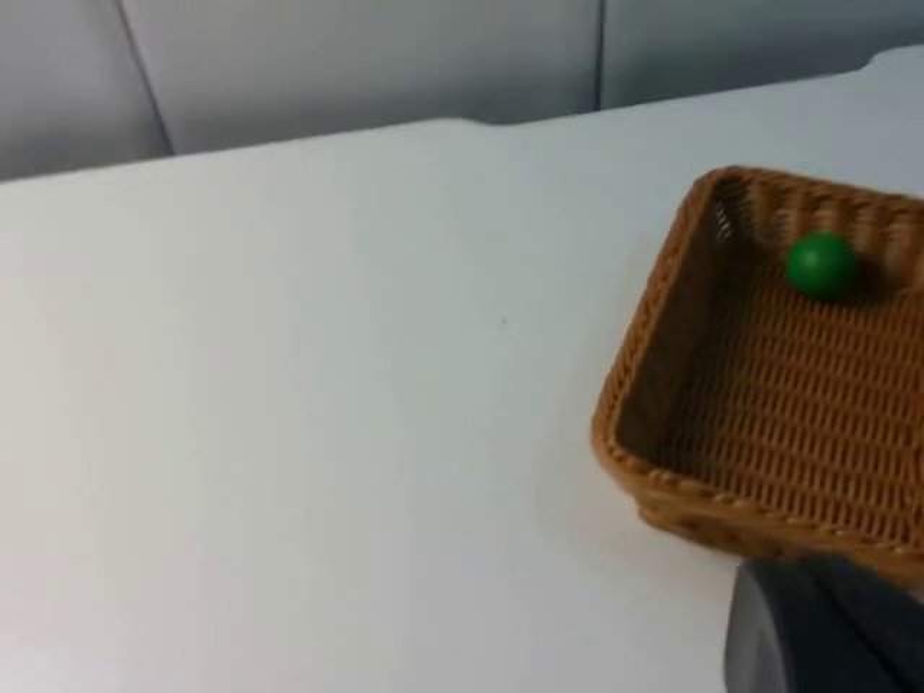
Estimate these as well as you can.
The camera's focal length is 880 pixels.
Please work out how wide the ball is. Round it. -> 2 inches
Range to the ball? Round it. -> 23 inches
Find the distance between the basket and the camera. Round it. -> 17 inches
